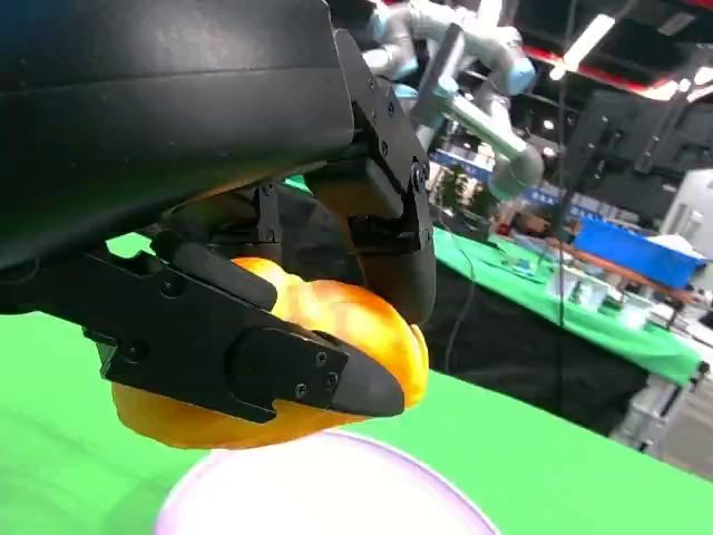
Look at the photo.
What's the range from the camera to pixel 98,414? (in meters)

0.269 meters

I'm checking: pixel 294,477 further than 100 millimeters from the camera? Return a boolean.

true

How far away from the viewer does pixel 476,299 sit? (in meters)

0.856 meters

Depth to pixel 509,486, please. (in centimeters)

35.1 centimeters

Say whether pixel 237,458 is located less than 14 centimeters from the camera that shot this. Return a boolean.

false

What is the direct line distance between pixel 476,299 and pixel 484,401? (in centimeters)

38.7 centimeters

